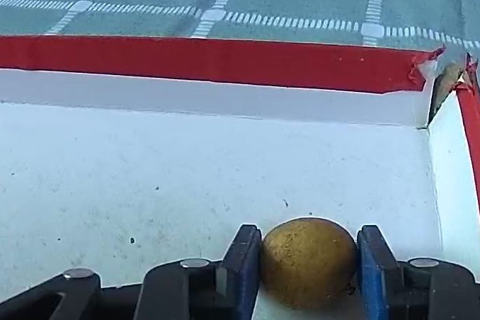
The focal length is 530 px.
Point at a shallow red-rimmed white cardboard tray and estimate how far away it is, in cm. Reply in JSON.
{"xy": [16, 159], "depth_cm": 19.9}
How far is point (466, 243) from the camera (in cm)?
16.1
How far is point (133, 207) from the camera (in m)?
0.185
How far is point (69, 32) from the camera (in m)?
0.283
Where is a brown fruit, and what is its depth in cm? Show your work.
Position in the image: (307, 261)
Endpoints: (308, 217), (308, 309)
Span in the image = 309 - 217 = 92 px
Physical span ~ 2.4 cm
Depth = focal length * physical span / span in the image = 530 * 2.4 / 92 = 13.8 cm
